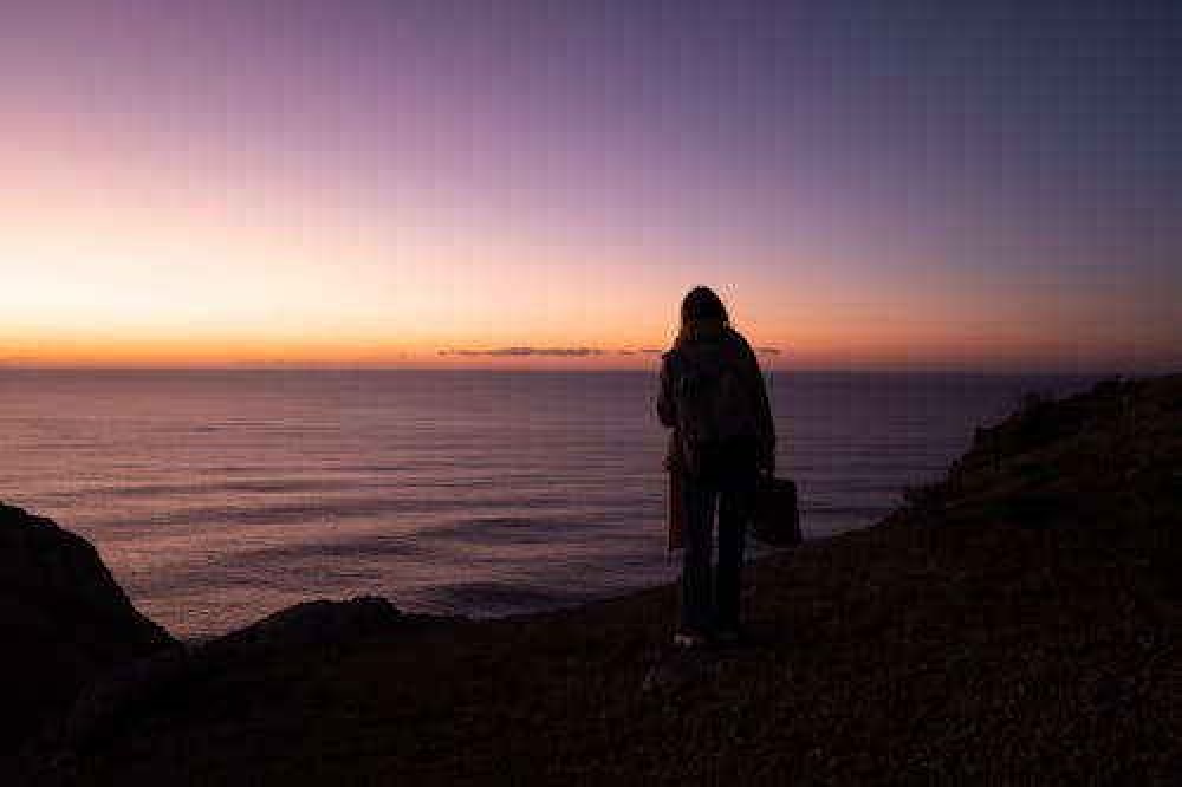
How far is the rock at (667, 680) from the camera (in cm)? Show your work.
Edge pixels: (641, 680), (689, 680)
Actual size ~ 32.8 cm
Apparent size = 689 - 641 = 48 px
Focal length ~ 890 px
Depth = focal length * actual size / apparent size = 890 * 32.8 / 48 = 608.2 cm
